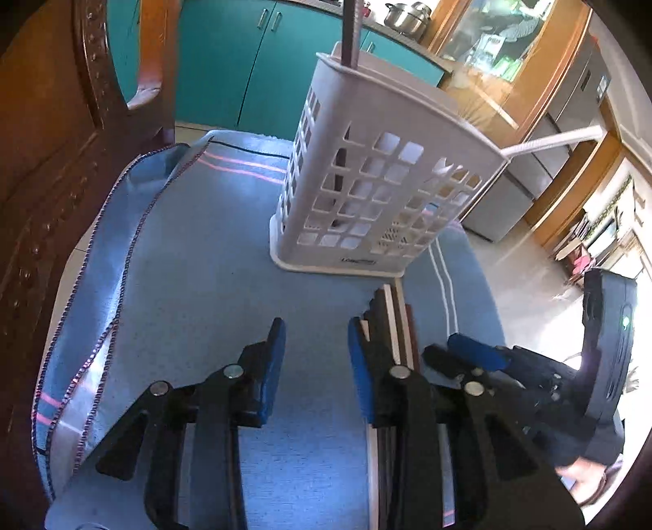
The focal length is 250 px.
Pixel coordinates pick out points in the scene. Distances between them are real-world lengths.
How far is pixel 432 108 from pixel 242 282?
0.544 feet

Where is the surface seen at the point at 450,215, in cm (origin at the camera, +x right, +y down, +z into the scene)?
(10.7, -3.8, 17.5)

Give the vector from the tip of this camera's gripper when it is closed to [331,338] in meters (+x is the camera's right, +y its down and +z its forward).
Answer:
(0.012, 0.019, 0.046)

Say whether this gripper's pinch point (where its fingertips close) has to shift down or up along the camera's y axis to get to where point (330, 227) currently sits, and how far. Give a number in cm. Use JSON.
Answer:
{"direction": "up", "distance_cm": 6.1}

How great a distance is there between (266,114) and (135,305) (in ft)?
3.880

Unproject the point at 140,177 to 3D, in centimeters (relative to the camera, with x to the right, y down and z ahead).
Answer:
(-15.9, -7.8, 17.8)

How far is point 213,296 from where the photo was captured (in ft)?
0.524

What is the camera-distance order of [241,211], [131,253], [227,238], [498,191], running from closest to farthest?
[131,253]
[227,238]
[241,211]
[498,191]

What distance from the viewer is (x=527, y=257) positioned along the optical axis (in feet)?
6.097

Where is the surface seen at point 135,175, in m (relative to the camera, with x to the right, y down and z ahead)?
(-0.164, -0.080, 0.175)

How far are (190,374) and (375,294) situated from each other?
15.9cm

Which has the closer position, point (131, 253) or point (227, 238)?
point (131, 253)

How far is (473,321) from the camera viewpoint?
228 mm

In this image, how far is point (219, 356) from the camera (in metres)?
0.139

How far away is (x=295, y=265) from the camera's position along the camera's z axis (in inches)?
7.98

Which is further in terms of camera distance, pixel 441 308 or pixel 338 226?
pixel 441 308

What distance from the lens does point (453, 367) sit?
14.2 centimetres

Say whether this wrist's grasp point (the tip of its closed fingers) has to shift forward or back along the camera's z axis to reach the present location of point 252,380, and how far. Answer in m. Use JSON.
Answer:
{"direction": "back", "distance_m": 0.056}

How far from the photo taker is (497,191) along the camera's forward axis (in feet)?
3.874

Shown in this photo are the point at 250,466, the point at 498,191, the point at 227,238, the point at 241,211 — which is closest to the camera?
the point at 250,466

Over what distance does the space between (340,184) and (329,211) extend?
22 mm

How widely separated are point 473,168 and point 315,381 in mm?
178

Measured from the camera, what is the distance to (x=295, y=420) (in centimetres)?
13.2

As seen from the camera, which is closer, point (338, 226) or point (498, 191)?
point (338, 226)

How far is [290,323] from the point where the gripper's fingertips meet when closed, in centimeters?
4.6

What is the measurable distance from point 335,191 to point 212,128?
123.4 centimetres

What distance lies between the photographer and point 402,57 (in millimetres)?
799
